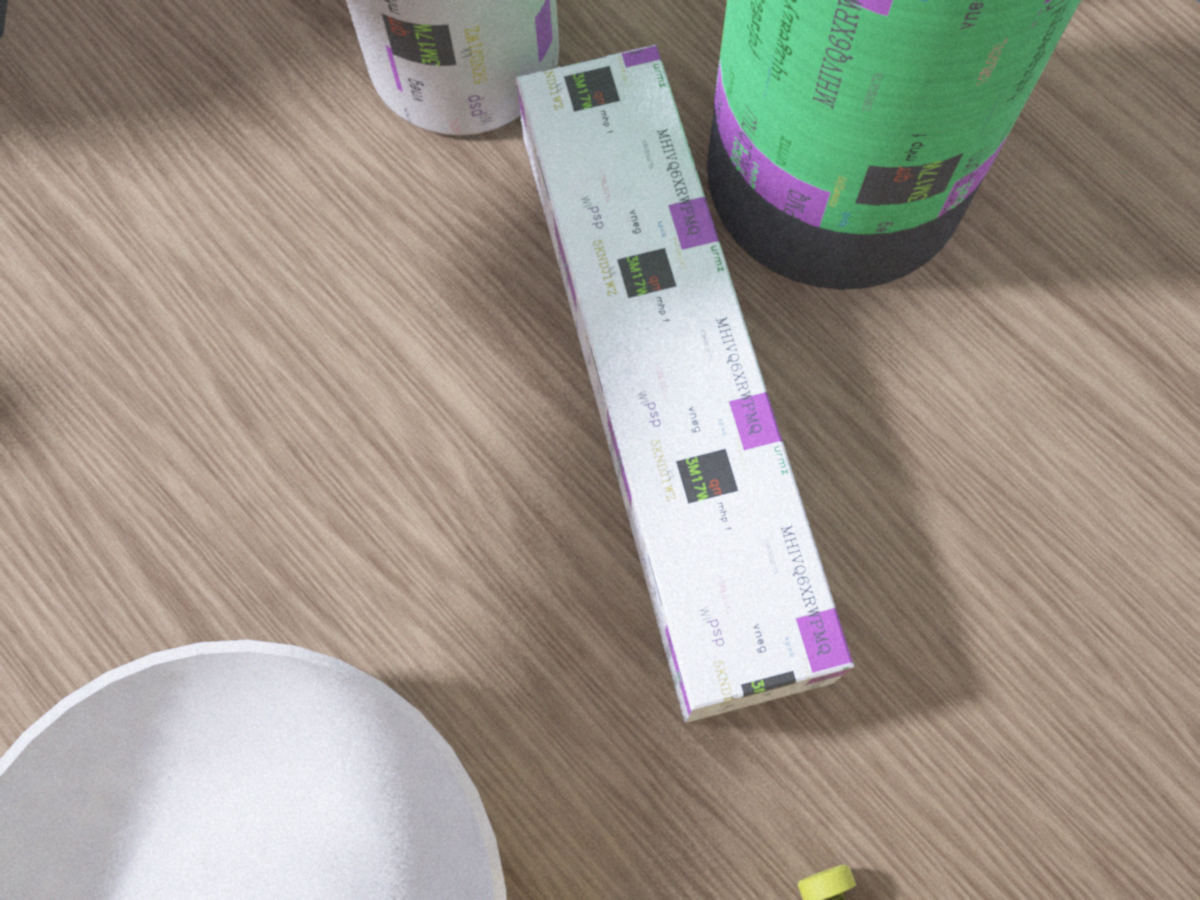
1. Work out how far the box at <679, 389> is from the camera's viewpoint.
37.4 centimeters
2. What's the distance from my viewpoint to the spot at pixel <811, 220>?
38.5 centimeters
3. From where this photo was taken, how far away is the spot at pixel <1040, 743>?
38.1 centimeters
4. Estimate how far the box at <679, 389> lies from the spot at pixel <904, 253> in the physical scene.
8.9 centimeters
5. How far back from the lens is the spot at pixel <689, 512>?
36.3 centimeters
6. What's the z-distance of the spot at pixel <904, 253> from the camera?
40.5 centimeters
